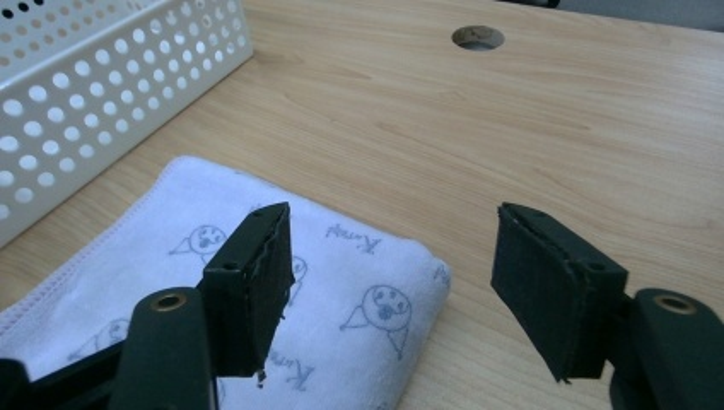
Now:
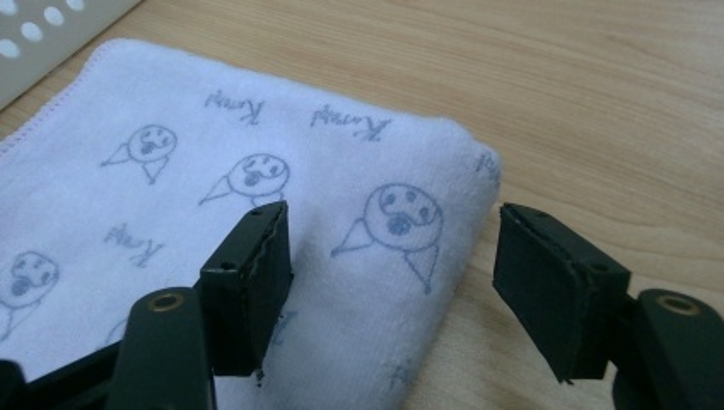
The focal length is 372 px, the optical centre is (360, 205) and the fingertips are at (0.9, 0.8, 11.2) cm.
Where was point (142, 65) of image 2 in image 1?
[201, 179]
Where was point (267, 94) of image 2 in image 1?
[295, 211]
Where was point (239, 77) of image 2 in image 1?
[274, 195]
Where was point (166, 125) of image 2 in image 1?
[218, 226]
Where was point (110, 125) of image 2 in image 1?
[176, 223]
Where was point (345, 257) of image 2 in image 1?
[349, 331]
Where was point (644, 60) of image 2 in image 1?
[557, 189]
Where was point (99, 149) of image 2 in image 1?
[168, 241]
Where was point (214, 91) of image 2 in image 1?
[254, 203]
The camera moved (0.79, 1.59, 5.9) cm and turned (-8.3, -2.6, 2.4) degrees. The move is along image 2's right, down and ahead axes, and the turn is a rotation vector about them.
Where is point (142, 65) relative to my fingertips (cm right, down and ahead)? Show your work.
In image 1: (201, 179)
Lens distortion: small
Without the rotation = (201, 179) rotated by (8.3, 2.6, -2.4) degrees = (216, 131)
Disparity in x = 216 - 142 = 74 px
Pixels from centre = 216 - 360 = -144 px
Depth = (focal length * move right - pixels from centre * move ahead) / disparity = (372 * 0.79 - (-144) * 5.9) / 74 = (293.88 - (-849.6)) / 74 = 1143.48 / 74 = 15.5 cm
Right of the camera = (x - centre x) * depth / focal length = (142 - 360) * 15.5 / 372 = -9.1 cm
Down from the camera = (y - centre y) * depth / focal length = (65 - 205) * 15.5 / 372 = -5.8 cm
Offset = (right, down, depth) - fingertips = (-9.1, -5.8, 15.5) - (0.9, 0.8, 11.2) = (-10.0, -6.6, 4.3) cm
Between the fingers? no
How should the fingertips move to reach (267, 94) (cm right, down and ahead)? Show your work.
In image 1: (295, 211)
Lens distortion: small
Without the rotation = (295, 211) rotated by (8.3, 2.6, -2.4) degrees = (311, 159)
Disparity in y = 159 - 94 = 65 px
Pixels from centre = 159 - 205 = -46 px
Depth = (focal length * move down - pixels from centre * move ahead) / disparity = (372 * 1.59 - (-46) * 5.9) / 65 = (591.48 - (-271.4)) / 65 = 862.88 / 65 = 13.3 cm
Right of the camera = (x - centre x) * depth / focal length = (267 - 360) * 13.3 / 372 = -3.3 cm
Down from the camera = (y - centre y) * depth / focal length = (94 - 205) * 13.3 / 372 = -4.0 cm
Offset = (right, down, depth) - fingertips = (-3.3, -4.0, 13.3) - (0.9, 0.8, 11.2) = (-4.2, -4.8, 2.1) cm
Between the fingers? no
